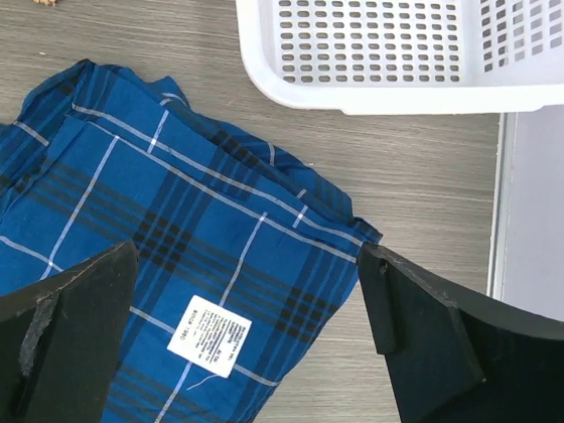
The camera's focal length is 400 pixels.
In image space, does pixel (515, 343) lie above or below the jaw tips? below
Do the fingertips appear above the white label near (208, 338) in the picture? yes
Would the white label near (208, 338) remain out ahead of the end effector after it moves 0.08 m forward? no
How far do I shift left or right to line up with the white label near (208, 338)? left by 0.034 m
